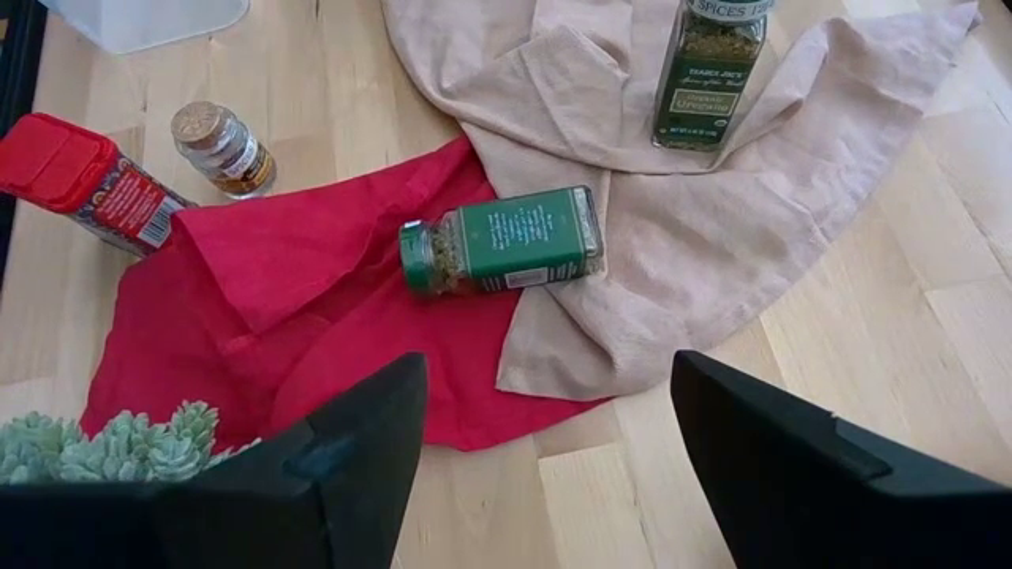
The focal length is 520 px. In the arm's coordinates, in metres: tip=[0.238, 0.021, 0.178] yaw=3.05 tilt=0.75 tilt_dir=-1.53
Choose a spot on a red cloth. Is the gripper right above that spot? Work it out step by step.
Red cloth: at (269, 308)
Where the gripper would land: (566, 447)
Gap right in the image ≈ -0.159 m
Gap up in the image ≈ 0.071 m
Image right, in the arm's axes = (cos(yaw), sin(yaw)) = (cos(3.05), sin(3.05)) = (-0.996, 0.091)
Image up, in the arm's axes = (-sin(yaw), cos(yaw)) = (-0.091, -0.996)
Move = gap right × image right + gap up × image up = -0.159 × (-0.996, 0.091) + 0.071 × (-0.091, -0.996) = (0.152, -0.085) m
Target = tip + move = (0.238, 0.021) + (0.152, -0.085) = (0.390, -0.064) m
Distance to move = √(0.152² + (-0.085)²) = 0.174 m
Lined up (within 0.02 m)? 0.174 ≥ 0.02, so no
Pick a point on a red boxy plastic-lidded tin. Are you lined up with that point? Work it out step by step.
Red boxy plastic-lidded tin: at (68, 173)
Where the gripper would land: (566, 447)
Gap right in the image ≈ -0.254 m
Gap up in the image ≈ 0.133 m
Image right, in the arm's axes = (cos(yaw), sin(yaw)) = (cos(3.05), sin(3.05)) = (-0.996, 0.091)
Image up, in the arm's axes = (-sin(yaw), cos(yaw)) = (-0.091, -0.996)
Move = gap right × image right + gap up × image up = -0.254 × (-0.996, 0.091) + 0.133 × (-0.091, -0.996) = (0.241, -0.156) m
Target = tip + move = (0.238, 0.021) + (0.241, -0.156) = (0.479, -0.135) m
Distance to move = √(0.241² + (-0.156)²) = 0.287 m
Lined up (within 0.02 m)? 0.287 ≥ 0.02, so no
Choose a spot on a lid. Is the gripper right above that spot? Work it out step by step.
Lid: at (416, 252)
Where the gripper would land: (566, 447)
Gap right in the image ≈ -0.076 m
Gap up in the image ≈ 0.099 m
Image right, in the arm's axes = (cos(yaw), sin(yaw)) = (cos(3.05), sin(3.05)) = (-0.996, 0.091)
Image up, in the arm's axes = (-sin(yaw), cos(yaw)) = (-0.091, -0.996)
Move = gap right × image right + gap up × image up = -0.076 × (-0.996, 0.091) + 0.099 × (-0.091, -0.996) = (0.067, -0.106) m
Target = tip + move = (0.238, 0.021) + (0.067, -0.106) = (0.305, -0.085) m
Distance to move = √(0.067² + (-0.106)²) = 0.125 m
Lined up (within 0.02 m)? 0.125 ≥ 0.02, so no
